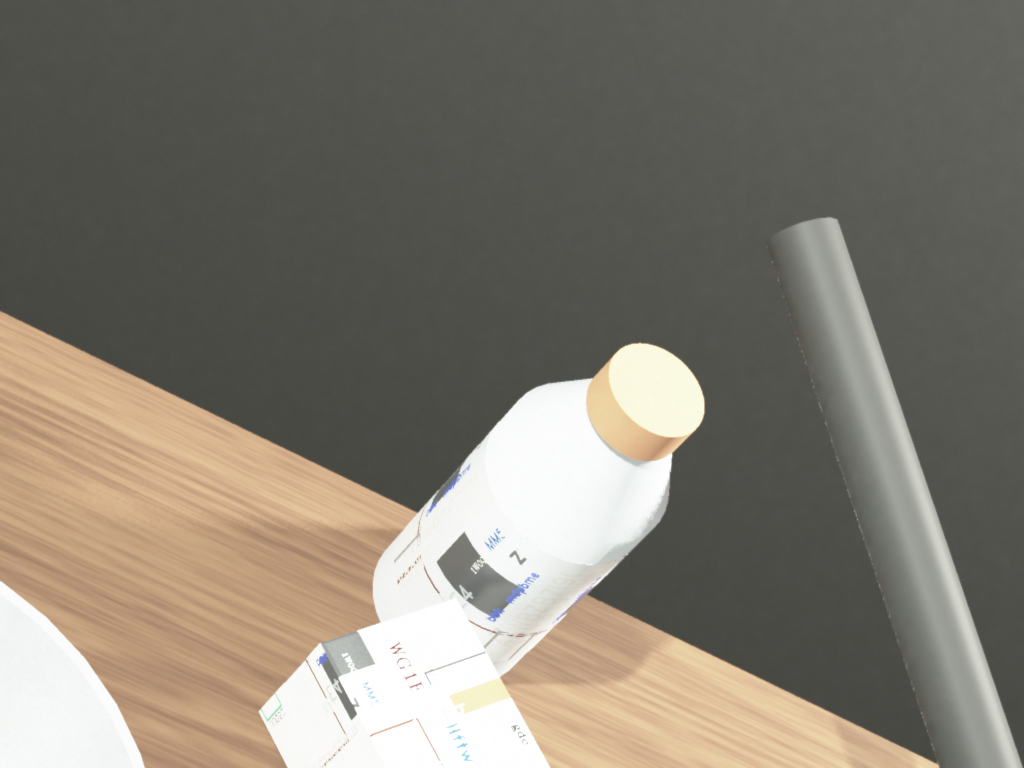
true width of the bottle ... 5.1 centimeters
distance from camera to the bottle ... 76.8 centimeters
